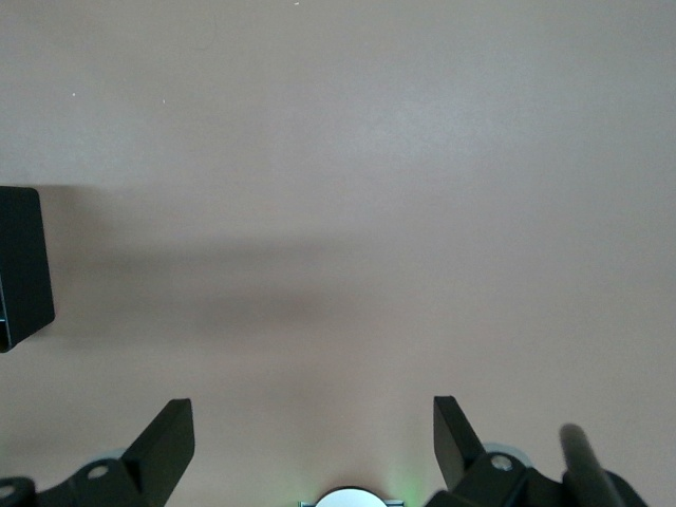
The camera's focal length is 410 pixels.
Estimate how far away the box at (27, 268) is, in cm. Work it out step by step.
Real size ≈ 22.6 cm
Opposite edges: (27, 187), (27, 337)
Size in pixels = 337 - 187 = 150 px
Distance from the camera = focal length · real size / size in pixels = 410 · 22.6 / 150 = 61.8 cm
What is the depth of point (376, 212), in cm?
62.9
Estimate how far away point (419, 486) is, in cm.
71.8
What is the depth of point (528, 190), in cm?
61.2
